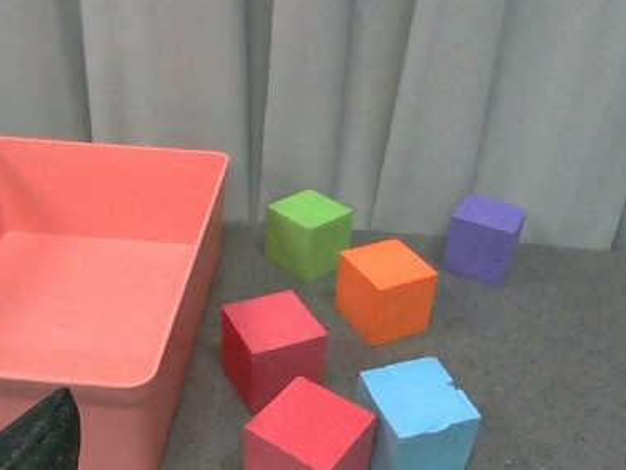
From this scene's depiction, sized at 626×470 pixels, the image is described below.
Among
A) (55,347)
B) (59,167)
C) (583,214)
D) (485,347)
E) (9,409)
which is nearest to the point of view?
(9,409)

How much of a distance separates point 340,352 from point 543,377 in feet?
0.547

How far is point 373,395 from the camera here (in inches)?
16.65

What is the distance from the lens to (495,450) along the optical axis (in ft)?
1.522

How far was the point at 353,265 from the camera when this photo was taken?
558 mm

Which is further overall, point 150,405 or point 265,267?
point 265,267

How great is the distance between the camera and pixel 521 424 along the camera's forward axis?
1.608 feet

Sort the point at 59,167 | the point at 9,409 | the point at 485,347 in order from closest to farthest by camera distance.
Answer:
1. the point at 9,409
2. the point at 485,347
3. the point at 59,167

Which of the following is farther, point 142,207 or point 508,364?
point 142,207

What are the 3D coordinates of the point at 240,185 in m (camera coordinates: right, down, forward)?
(-0.078, -0.052, 0.719)

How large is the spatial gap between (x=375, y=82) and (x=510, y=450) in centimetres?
37.8

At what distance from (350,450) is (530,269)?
1.243ft

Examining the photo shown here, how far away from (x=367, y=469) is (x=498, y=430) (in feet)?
0.390

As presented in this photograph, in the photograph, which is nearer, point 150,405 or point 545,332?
point 150,405

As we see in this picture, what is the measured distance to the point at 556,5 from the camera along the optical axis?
62.5 cm

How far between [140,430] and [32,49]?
0.442 m

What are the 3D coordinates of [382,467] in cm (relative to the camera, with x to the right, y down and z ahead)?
(4.4, 14.9, 41.8)

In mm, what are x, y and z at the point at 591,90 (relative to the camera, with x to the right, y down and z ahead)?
(264, -135, 650)

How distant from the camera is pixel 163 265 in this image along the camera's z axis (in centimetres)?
64.0

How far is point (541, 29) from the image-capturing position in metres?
0.637

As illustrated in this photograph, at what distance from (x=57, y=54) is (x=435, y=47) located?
366 millimetres

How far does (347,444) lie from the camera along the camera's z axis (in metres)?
0.383

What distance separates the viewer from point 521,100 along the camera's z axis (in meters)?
0.671
